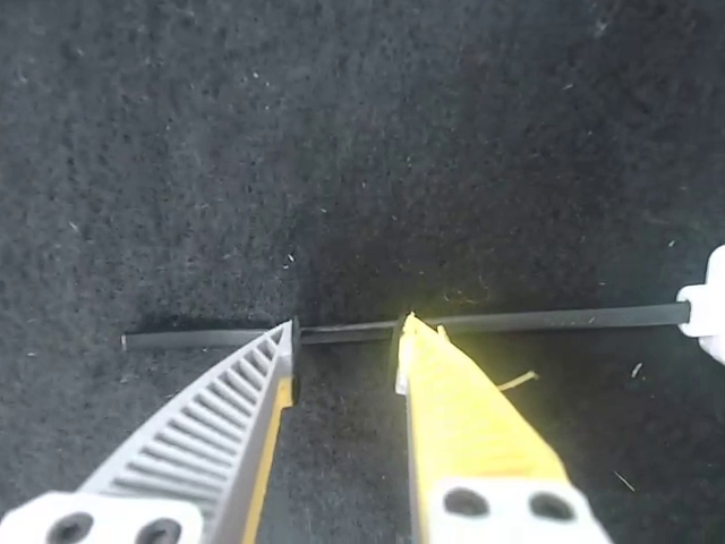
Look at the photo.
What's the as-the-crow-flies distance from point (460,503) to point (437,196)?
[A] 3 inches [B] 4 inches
[A] 3 inches
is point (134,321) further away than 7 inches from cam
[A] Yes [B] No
[B] No
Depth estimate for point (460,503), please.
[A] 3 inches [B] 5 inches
[A] 3 inches
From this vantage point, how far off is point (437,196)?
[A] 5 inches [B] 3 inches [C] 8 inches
[A] 5 inches
